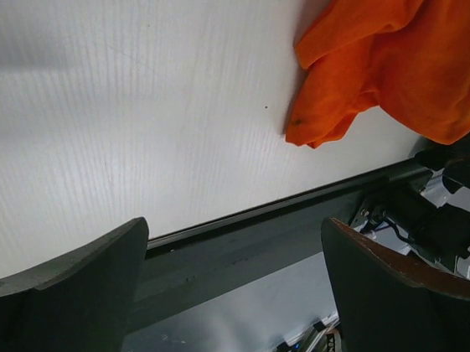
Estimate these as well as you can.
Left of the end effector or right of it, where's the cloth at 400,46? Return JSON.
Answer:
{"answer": "right"}
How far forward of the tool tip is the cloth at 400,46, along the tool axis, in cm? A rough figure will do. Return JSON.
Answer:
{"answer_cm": 14}
